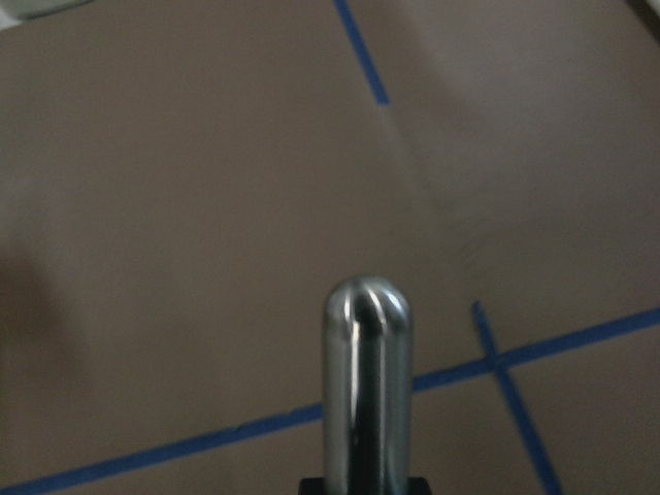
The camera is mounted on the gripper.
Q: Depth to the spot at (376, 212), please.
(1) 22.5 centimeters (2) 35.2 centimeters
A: 2
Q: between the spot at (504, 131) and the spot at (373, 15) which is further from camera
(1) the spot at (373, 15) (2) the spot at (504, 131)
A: 1
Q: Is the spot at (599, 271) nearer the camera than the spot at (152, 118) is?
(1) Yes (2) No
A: 1
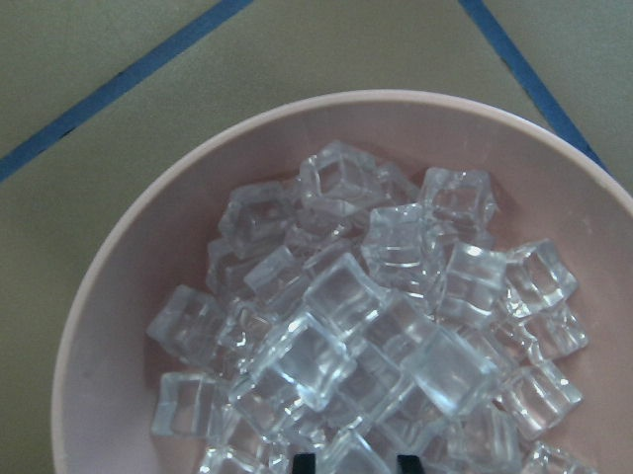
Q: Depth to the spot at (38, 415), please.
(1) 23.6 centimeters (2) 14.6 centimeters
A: 1
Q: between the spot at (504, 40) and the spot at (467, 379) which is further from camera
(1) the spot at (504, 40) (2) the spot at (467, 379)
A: 1
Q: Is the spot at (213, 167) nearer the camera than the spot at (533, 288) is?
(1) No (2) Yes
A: 2
